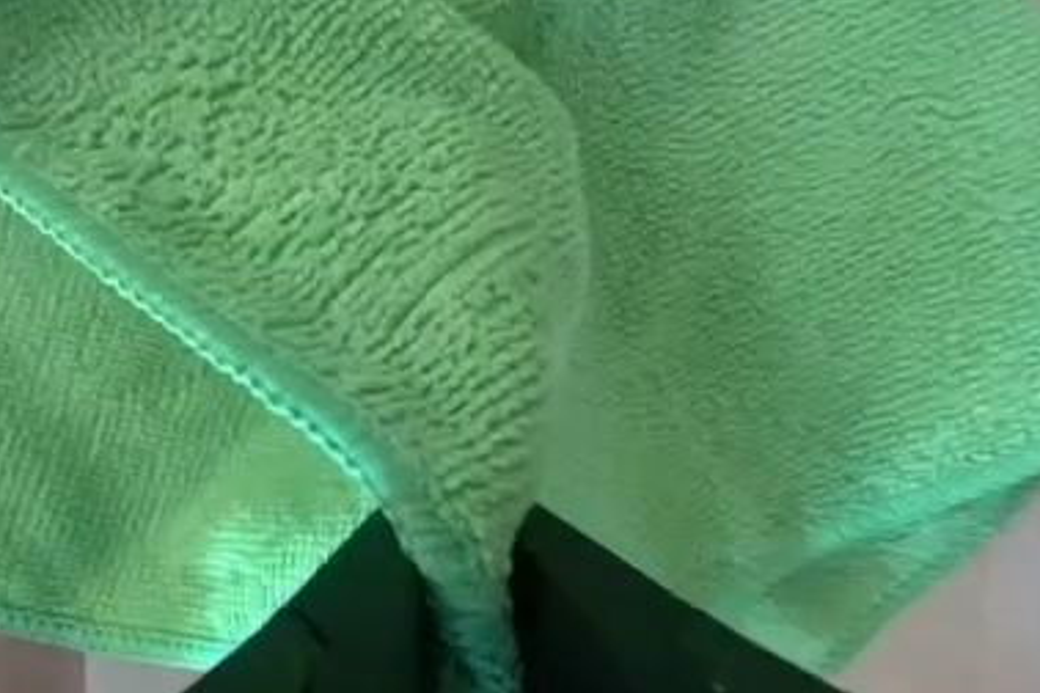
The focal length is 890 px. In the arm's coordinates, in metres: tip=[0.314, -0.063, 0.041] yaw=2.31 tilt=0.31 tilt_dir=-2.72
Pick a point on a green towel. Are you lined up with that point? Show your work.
Green towel: at (301, 202)
Spot straight below the gripper: (427, 484)
Gap right in the image ~ -0.021 m
Gap up in the image ~ 0.041 m
Image right, in the arm's axes = (cos(yaw), sin(yaw)) = (cos(2.31), sin(2.31)) = (-0.674, 0.739)
Image up, in the arm's axes = (-sin(yaw), cos(yaw)) = (-0.739, -0.674)
Move = gap right * image right + gap up * image up = -0.021 * (-0.674, 0.739) + 0.041 * (-0.739, -0.674) = (-0.016, -0.043) m
Target = tip + move = (0.314, -0.063) + (-0.016, -0.043) = (0.298, -0.106) m
Length of the move = sqrt((-0.016)**2 + (-0.043)**2) = 0.046 m
Lined up (within 0.02 m)? 0.046 >= 0.02, so no
